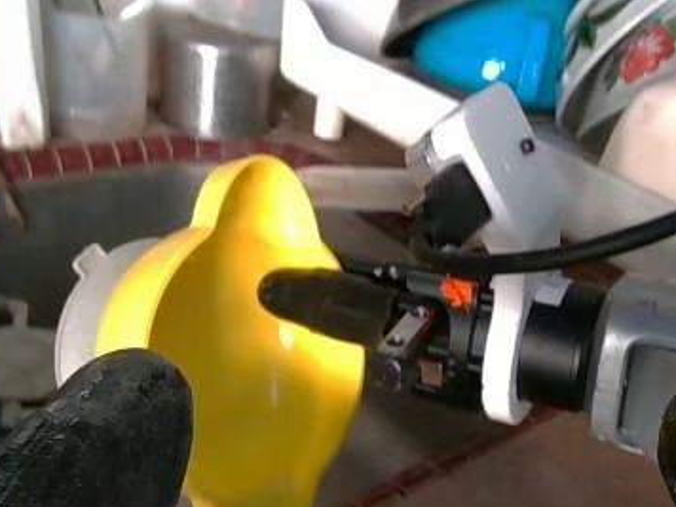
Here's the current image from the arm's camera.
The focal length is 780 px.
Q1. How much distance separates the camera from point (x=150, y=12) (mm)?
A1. ~533 millimetres

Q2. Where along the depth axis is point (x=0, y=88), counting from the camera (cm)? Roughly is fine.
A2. ~48 centimetres

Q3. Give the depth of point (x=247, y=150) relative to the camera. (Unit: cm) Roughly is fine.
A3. ~58 centimetres

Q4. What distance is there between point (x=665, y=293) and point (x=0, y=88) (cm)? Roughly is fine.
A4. ~41 centimetres

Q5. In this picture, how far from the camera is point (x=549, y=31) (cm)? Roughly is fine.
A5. ~56 centimetres

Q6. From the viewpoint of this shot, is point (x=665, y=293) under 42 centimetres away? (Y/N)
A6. Y

